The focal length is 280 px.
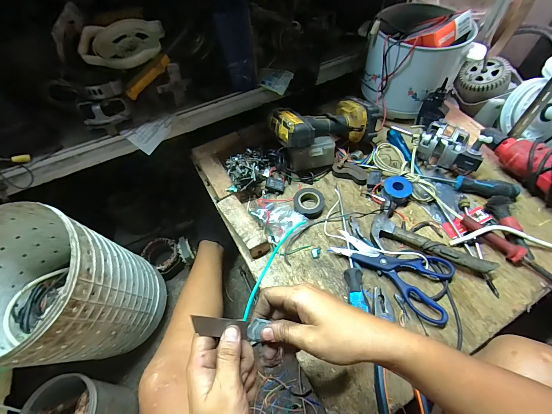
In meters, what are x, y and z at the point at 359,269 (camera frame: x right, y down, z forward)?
(0.140, 0.105, 0.467)

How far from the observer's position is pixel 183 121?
2.024ft

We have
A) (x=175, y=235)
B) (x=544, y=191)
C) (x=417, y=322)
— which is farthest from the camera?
(x=175, y=235)

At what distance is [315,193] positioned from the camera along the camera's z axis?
0.56 metres

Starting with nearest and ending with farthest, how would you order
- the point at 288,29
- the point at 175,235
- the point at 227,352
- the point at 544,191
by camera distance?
the point at 227,352 → the point at 544,191 → the point at 288,29 → the point at 175,235

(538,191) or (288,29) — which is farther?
(288,29)

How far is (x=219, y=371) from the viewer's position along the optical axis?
0.24 meters

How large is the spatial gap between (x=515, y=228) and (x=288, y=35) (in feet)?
2.01

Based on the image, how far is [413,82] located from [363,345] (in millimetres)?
567

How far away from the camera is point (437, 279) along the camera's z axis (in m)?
0.47

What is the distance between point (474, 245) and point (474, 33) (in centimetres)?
43.7

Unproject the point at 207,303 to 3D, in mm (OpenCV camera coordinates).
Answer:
(-143, 203, 597)

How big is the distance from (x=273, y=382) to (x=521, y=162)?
707mm

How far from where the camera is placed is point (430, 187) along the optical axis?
540mm

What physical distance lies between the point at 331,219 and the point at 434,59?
1.272ft

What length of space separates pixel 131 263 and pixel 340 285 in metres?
0.46

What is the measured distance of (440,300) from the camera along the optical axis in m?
0.45

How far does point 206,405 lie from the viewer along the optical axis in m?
0.23

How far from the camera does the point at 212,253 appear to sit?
2.388ft

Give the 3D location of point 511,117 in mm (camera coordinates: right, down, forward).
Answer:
(566, -215, 660)

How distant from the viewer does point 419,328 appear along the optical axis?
0.43m

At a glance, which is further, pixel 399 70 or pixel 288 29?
pixel 288 29

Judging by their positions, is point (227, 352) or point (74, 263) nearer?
point (227, 352)
